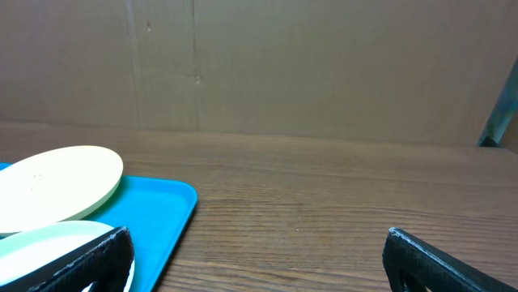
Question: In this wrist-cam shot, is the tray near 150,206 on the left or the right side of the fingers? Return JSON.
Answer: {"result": "left"}

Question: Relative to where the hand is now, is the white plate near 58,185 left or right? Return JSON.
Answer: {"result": "left"}

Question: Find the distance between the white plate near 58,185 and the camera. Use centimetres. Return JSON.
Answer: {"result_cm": 40.2}

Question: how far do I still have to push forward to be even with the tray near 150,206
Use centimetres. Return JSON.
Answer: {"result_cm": 23.3}

